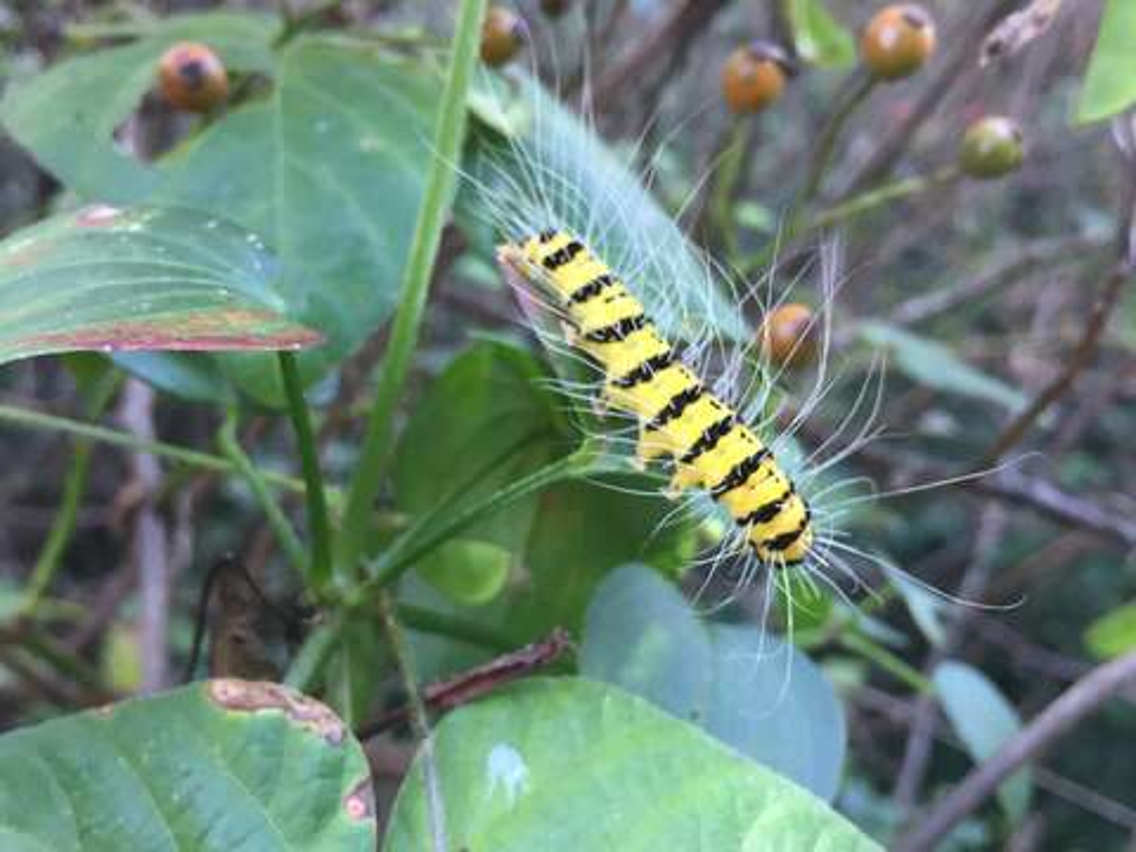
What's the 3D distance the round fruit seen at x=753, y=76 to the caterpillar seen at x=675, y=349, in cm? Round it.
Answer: They're about 4 centimeters apart.
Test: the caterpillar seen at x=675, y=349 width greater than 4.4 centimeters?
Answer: No.
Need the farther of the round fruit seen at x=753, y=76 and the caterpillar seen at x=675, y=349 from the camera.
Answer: The round fruit is farther.
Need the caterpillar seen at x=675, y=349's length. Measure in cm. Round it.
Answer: 6 centimeters or so.
